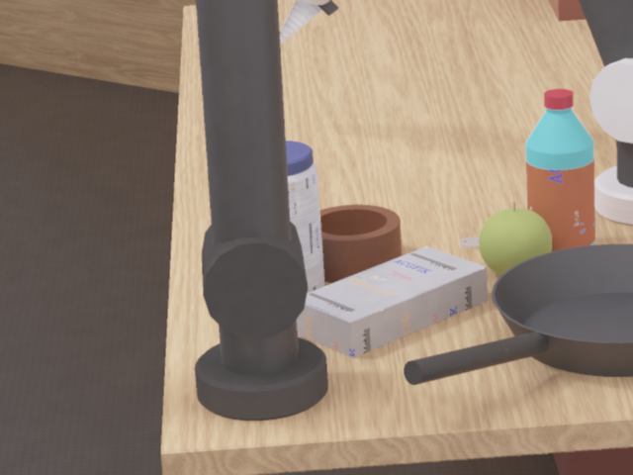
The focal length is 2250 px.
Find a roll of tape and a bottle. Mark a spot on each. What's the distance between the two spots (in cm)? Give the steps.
Roll of tape: pixel (358, 238), depth ≈ 228.7 cm
Bottle: pixel (562, 173), depth ≈ 227.8 cm
Gap across the image ≈ 21.7 cm
Depth gap = 228.7 - 227.8 = 0.9 cm
Distance = sqrt(gap across the image^2 + depth gap^2) = sqrt(21.7^2 + 0.9^2) = 21.7 cm
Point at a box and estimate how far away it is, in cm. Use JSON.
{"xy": [392, 301], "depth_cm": 215.8}
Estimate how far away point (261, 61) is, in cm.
192.3
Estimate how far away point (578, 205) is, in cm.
229.4
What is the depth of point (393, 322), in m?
2.15
